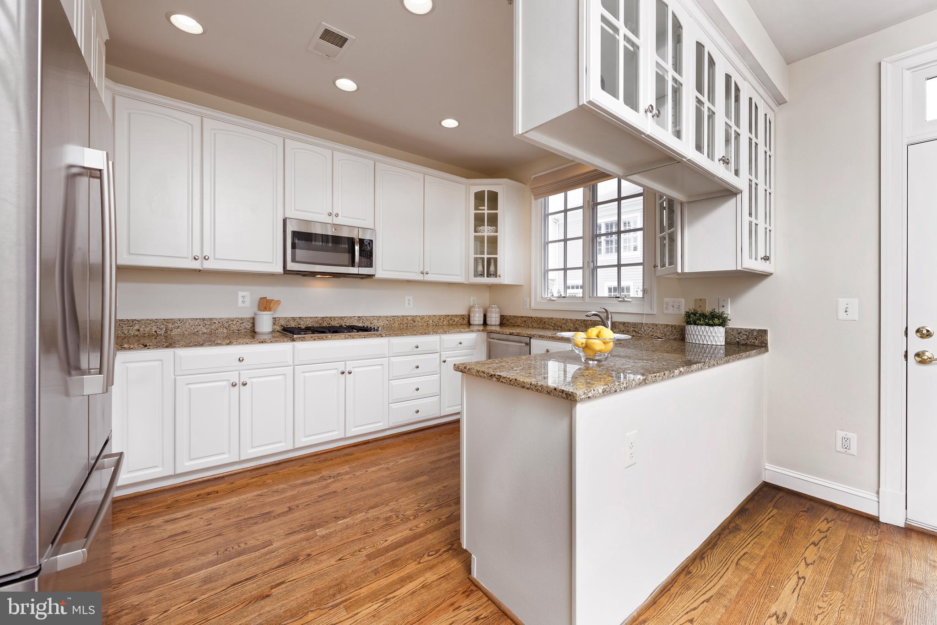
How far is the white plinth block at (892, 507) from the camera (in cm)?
202.7
